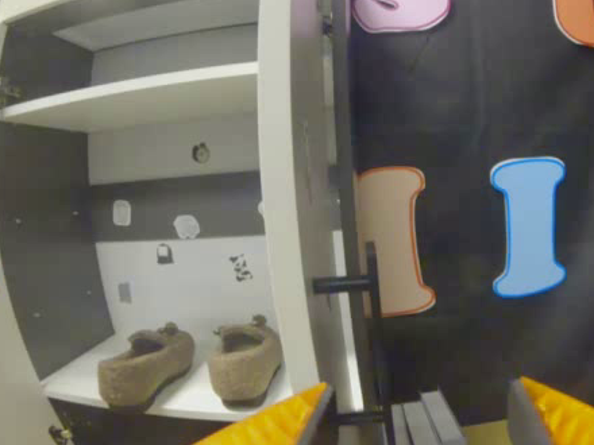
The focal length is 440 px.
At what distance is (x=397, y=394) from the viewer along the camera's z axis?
0.828 meters

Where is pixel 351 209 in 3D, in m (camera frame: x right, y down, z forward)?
(0.054, -0.014, 0.431)

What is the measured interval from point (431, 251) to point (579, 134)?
388mm

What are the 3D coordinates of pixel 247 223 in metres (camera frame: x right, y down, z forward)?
(-0.089, 0.002, 0.771)

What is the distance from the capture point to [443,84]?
70.8 cm

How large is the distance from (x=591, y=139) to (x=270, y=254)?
2.504 feet

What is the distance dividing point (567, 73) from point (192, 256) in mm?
816

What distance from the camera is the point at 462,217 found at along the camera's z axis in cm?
73.5

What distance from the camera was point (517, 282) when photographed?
0.736m

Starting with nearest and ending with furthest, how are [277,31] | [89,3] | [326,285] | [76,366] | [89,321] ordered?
[277,31]
[326,285]
[89,3]
[76,366]
[89,321]

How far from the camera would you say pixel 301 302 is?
19.6cm

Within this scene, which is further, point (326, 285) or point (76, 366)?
point (76, 366)

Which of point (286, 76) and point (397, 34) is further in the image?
point (397, 34)

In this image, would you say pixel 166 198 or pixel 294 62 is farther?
pixel 166 198

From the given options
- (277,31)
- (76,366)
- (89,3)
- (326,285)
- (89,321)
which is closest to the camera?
(277,31)

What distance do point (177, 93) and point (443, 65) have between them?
47.1cm

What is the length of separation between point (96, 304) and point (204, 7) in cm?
63.8

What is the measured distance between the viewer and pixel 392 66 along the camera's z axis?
716 millimetres

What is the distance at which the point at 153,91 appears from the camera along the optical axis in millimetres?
498

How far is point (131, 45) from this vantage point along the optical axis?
0.747m

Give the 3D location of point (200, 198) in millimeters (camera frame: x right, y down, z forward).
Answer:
(-178, -47, 781)

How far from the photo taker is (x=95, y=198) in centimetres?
81.2

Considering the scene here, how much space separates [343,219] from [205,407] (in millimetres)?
342
